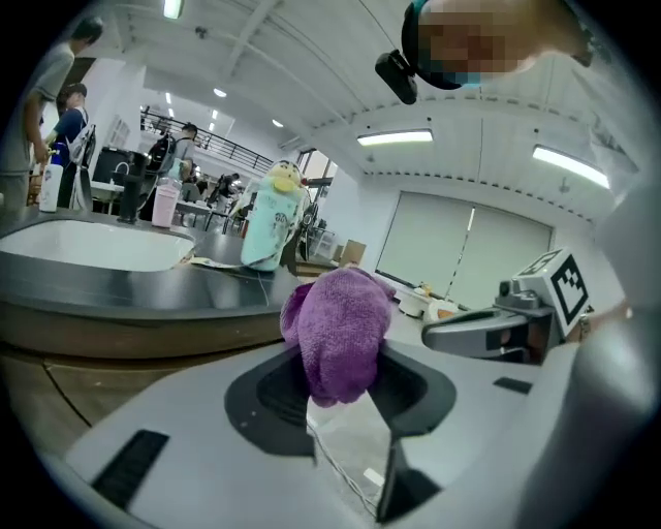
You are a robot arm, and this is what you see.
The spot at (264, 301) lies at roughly 19.2 cm from the camera.
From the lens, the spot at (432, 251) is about 303.0 cm away.
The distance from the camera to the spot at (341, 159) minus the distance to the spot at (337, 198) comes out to -127.4 cm.
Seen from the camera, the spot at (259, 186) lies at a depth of 24.5 cm.
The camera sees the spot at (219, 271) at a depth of 21.6 cm.
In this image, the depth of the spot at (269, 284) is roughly 24.1 cm.
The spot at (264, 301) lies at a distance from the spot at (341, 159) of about 398.8 cm.
